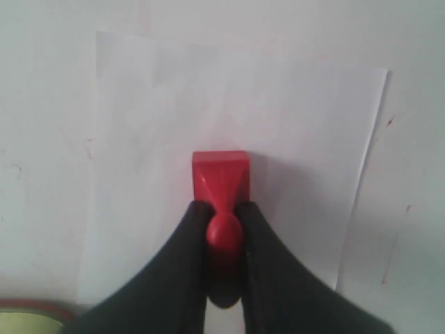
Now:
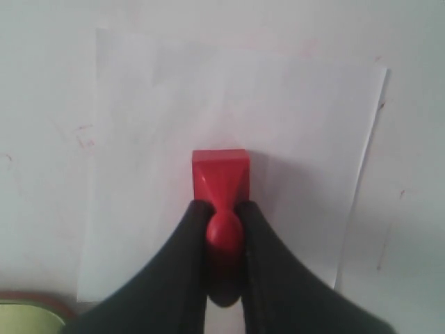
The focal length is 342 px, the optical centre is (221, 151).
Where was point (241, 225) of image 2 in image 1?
on the gripper
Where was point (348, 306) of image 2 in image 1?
on the gripper
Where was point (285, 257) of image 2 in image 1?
on the gripper
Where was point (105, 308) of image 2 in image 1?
on the gripper
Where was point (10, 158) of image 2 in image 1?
out of view
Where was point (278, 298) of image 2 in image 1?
on the gripper
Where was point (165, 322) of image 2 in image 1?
on the gripper
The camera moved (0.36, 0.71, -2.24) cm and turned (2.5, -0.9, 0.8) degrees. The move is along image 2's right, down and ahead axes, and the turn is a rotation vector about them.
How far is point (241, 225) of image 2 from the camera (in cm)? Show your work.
Match in image 1: it moves with the camera, so can't triangulate
Depth ≈ 10.2 cm
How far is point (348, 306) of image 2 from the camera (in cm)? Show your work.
Match in image 1: it moves with the camera, so can't triangulate
Depth ≈ 6.5 cm
